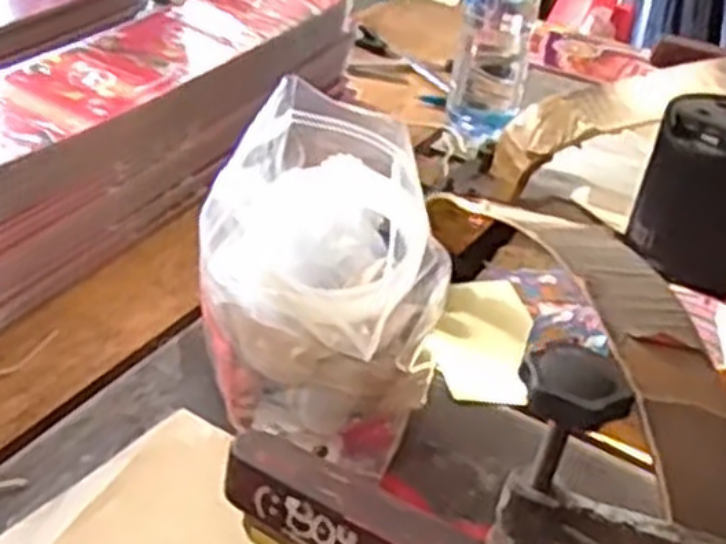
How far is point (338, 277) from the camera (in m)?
0.478
